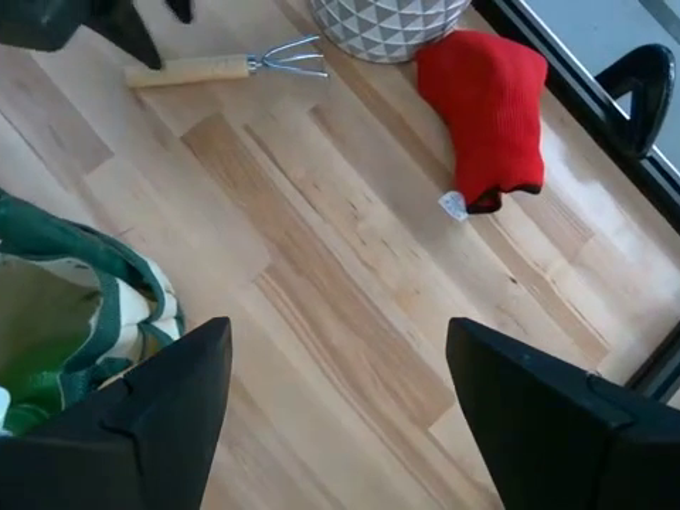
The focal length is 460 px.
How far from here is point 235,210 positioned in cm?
34.5

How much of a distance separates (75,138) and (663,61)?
465 mm

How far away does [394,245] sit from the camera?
0.37m

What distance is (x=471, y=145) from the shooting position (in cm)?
35.2

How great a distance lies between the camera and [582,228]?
1.315 feet

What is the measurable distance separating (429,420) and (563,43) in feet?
1.11

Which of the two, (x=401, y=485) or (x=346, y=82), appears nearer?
(x=401, y=485)

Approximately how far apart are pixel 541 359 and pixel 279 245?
27.7 cm

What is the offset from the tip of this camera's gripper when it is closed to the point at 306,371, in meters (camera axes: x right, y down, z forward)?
(-0.027, 0.067, 0.227)

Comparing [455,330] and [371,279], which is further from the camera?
[371,279]

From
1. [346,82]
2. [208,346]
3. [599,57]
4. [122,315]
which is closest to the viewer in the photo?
[208,346]

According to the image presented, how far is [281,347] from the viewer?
1.100 feet

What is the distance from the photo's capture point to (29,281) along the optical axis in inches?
7.61

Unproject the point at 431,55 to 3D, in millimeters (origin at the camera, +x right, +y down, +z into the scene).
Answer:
(69, -152, 356)

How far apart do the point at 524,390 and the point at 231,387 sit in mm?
278

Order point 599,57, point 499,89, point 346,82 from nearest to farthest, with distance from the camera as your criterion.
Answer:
point 499,89 < point 346,82 < point 599,57

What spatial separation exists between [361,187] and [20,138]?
0.852 feet

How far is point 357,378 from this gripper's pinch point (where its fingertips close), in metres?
0.24

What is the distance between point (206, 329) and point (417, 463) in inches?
11.66

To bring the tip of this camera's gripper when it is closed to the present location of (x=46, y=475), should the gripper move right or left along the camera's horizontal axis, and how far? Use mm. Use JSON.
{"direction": "left", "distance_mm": 28}

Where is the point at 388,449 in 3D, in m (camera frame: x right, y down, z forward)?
(0.035, 0.143, 0.339)

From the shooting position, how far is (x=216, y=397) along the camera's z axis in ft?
0.29

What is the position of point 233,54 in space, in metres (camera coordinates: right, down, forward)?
(-0.087, -0.162, 0.364)

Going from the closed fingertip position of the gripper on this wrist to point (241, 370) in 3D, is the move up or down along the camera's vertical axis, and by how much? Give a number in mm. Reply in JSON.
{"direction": "down", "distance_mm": 65}

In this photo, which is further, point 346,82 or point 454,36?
point 346,82

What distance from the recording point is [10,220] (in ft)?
0.54

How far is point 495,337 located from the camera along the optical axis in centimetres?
9.4
